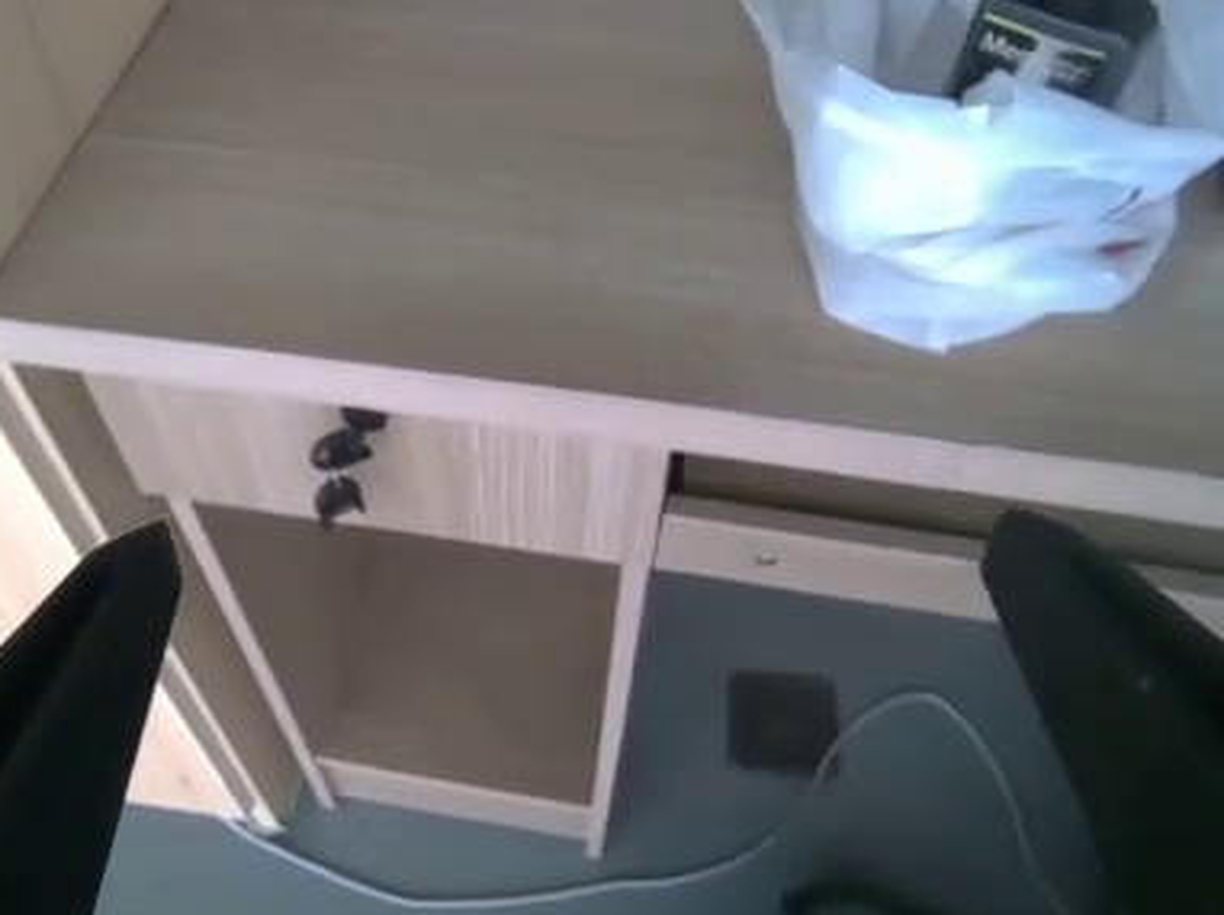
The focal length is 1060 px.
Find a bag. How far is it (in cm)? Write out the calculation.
Location: (987, 210)
Endpoints: (798, 174), (1196, 174)
Size in the image = 1196 - 798 = 398 px
True size: about 14.3 cm
Depth = focal length * true size / size in the image = 1060 * 14.3 / 398 = 38.1 cm
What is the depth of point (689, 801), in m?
0.989
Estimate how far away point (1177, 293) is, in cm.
44.6
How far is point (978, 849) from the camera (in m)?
0.955
